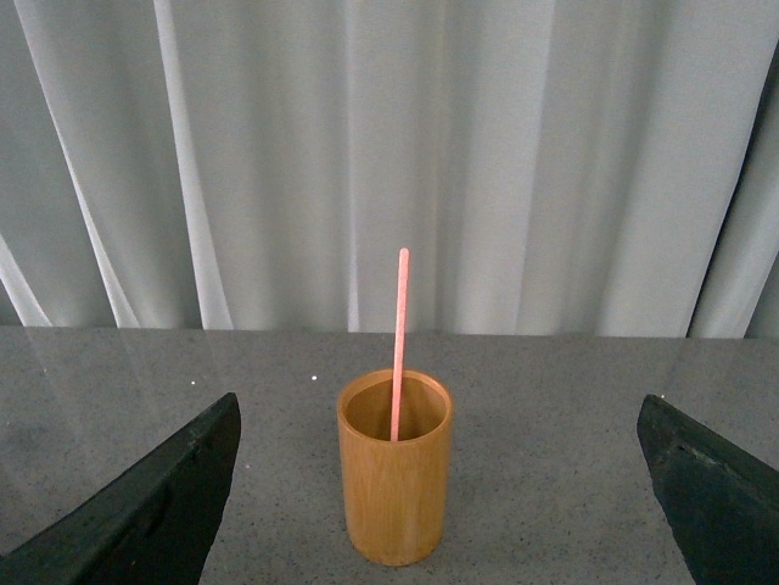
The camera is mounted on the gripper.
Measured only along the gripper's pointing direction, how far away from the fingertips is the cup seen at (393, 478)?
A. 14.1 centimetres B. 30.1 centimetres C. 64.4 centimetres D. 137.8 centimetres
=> A
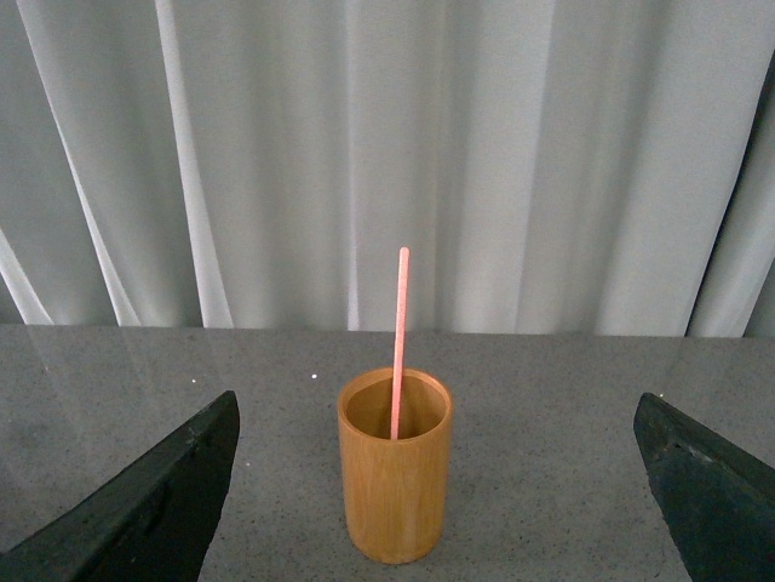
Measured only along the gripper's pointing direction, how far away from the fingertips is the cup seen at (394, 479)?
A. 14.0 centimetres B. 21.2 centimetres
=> A
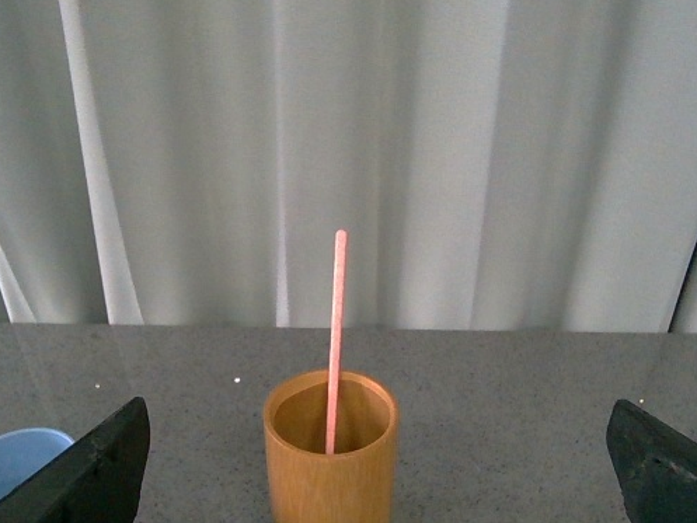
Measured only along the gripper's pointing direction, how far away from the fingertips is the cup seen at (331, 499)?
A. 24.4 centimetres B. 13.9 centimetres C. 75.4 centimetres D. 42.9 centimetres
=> B
